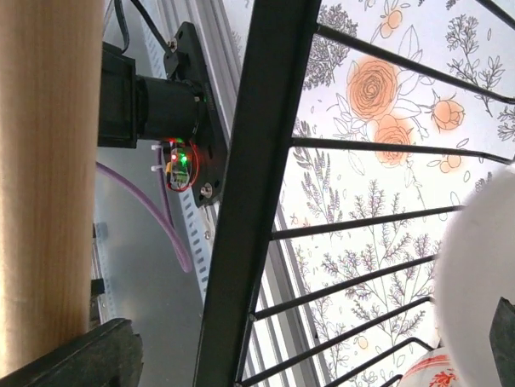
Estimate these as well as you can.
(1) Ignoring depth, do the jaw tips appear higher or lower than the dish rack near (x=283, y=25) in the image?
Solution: The jaw tips are lower in the image.
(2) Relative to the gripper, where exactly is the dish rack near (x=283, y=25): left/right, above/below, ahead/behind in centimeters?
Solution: It's 0.7 cm left, 7.3 cm up and 1.5 cm forward.
